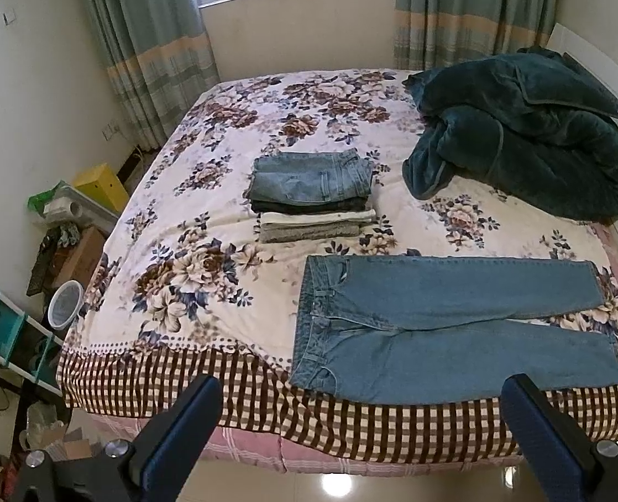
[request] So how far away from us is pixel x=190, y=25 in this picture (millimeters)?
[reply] Along the camera's viewing axis, pixel x=190, y=25 is 1610 mm out.
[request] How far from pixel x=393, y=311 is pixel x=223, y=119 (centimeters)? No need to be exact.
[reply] Pixel x=223, y=119 and pixel x=393, y=311 sit about 121 cm from each other.
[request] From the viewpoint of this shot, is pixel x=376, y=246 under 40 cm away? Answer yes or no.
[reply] No
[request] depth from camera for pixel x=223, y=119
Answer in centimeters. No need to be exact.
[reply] In camera coordinates, pixel x=223, y=119 has a depth of 148 cm.
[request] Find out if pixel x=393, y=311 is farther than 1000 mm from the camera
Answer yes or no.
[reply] No
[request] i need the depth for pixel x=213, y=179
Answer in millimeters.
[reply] From where the picture was taken, pixel x=213, y=179 is about 1193 mm away.
